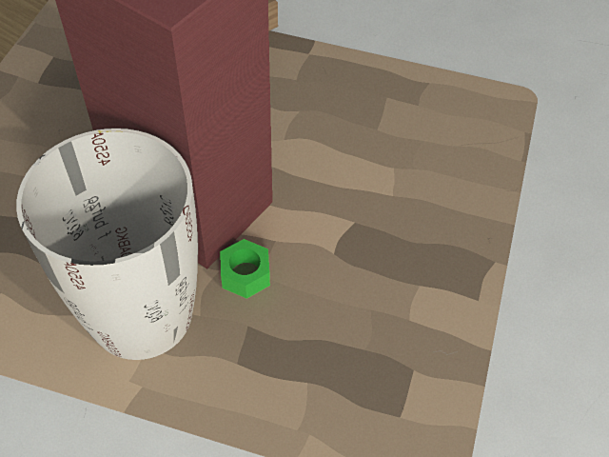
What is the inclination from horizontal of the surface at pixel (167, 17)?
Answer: 0 deg.
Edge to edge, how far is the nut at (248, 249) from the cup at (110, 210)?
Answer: 1.5 centimetres.
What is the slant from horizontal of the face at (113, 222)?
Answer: 83 deg.
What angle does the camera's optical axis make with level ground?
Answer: 54 deg.
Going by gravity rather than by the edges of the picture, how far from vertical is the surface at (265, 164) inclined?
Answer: 0 deg.
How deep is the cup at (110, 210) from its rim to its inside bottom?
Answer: 9.8 centimetres.
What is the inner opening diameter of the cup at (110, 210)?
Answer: 6.9 centimetres.
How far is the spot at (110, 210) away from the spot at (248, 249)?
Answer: 7.7 centimetres.
